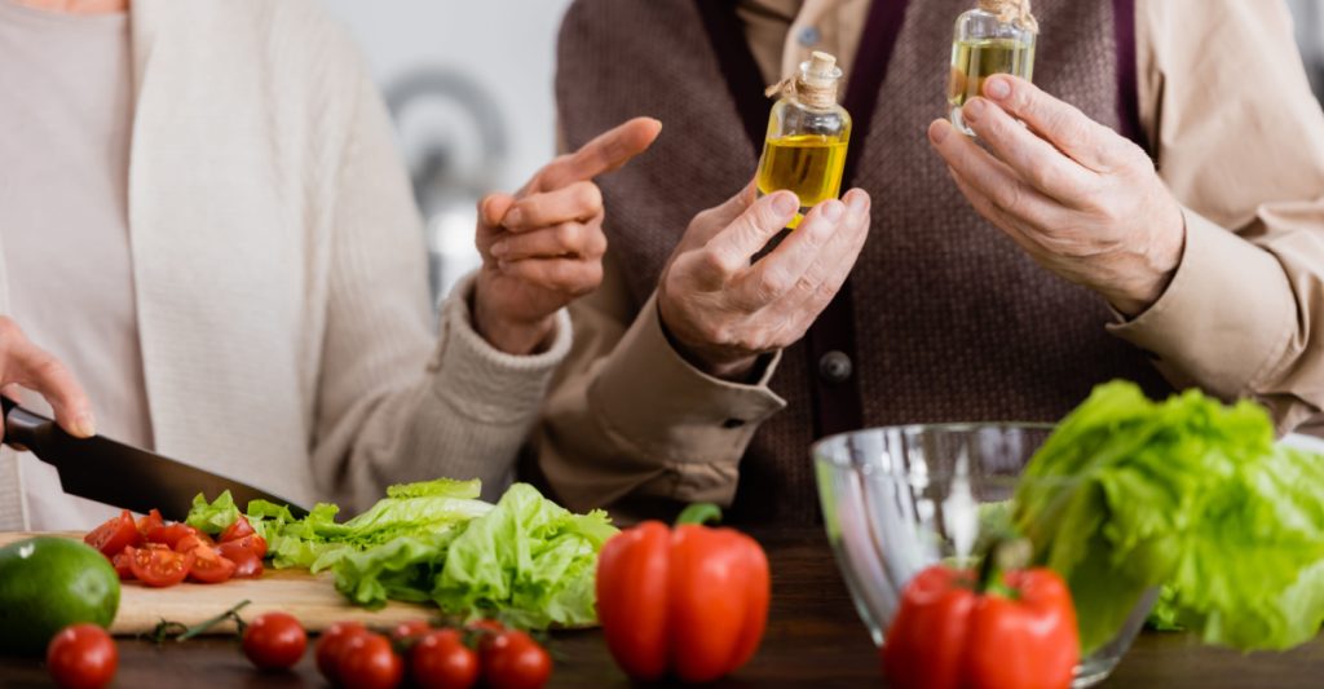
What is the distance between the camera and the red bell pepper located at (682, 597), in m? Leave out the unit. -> 1.08
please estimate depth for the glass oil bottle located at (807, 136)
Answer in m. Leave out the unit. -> 1.35
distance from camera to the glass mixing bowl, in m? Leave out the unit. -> 1.07
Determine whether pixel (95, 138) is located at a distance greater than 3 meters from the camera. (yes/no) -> no
